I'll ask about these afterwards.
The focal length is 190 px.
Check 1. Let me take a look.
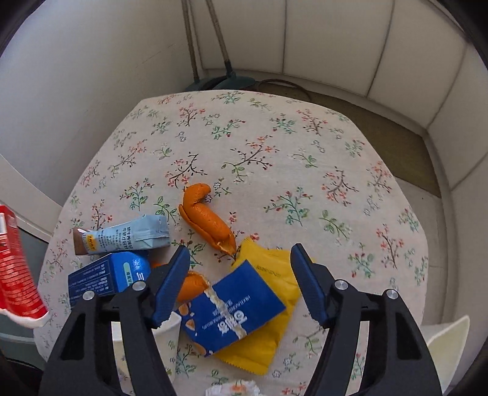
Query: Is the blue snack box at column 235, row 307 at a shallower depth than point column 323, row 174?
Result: Yes
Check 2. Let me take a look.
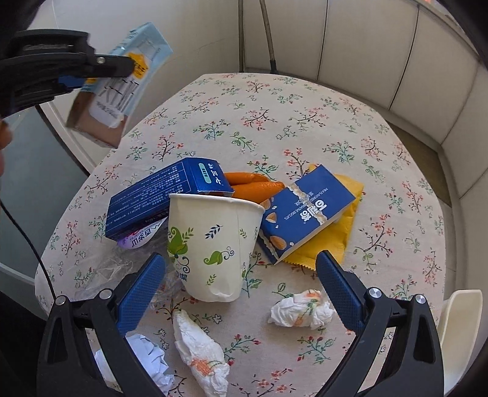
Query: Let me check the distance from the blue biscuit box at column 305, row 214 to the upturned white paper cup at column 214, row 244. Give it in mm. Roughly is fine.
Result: 91mm
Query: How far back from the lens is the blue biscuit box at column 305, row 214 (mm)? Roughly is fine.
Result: 169mm
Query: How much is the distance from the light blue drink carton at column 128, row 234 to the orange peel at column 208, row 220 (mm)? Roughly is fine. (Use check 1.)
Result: 81mm
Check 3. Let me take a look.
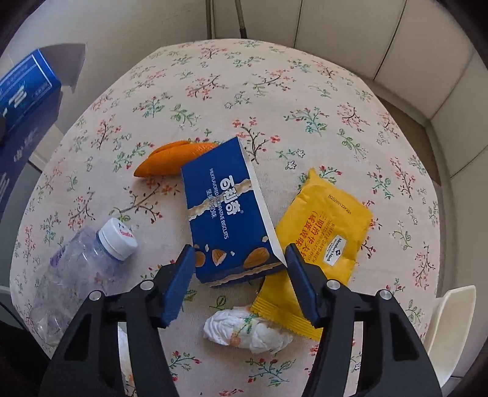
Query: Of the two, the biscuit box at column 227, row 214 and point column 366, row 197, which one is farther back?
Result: Point column 366, row 197
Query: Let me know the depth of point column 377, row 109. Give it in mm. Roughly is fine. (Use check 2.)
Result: 694mm
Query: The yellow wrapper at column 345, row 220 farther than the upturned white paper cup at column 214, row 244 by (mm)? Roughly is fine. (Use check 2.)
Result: 47mm
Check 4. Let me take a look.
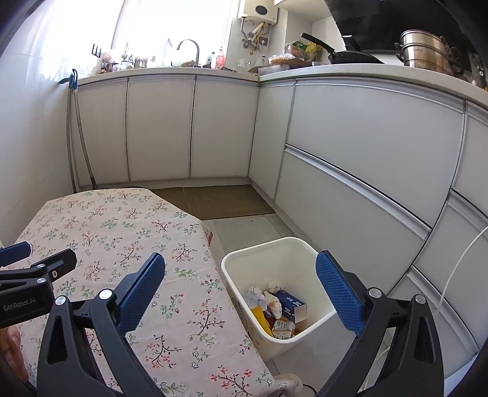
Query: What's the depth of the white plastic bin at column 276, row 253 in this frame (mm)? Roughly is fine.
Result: 448mm
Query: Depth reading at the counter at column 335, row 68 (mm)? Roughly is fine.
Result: 464mm
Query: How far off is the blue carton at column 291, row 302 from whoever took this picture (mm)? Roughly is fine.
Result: 438mm
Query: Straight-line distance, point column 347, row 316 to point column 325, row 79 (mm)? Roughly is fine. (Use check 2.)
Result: 994mm
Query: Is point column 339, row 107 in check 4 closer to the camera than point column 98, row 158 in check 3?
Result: No
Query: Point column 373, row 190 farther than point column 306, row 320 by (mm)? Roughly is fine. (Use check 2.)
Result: 82mm
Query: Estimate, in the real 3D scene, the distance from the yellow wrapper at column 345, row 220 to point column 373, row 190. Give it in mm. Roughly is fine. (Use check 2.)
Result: 90mm
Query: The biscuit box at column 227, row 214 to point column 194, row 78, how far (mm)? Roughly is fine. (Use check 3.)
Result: 218mm
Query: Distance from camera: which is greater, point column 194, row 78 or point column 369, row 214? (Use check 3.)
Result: Point column 194, row 78
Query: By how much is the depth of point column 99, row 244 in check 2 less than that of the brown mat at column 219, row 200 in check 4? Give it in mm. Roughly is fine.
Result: 946mm
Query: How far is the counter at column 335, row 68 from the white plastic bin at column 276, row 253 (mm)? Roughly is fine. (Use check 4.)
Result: 632mm
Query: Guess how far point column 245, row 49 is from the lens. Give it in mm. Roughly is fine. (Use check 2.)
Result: 740mm
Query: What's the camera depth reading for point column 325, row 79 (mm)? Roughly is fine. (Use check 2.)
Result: 715mm
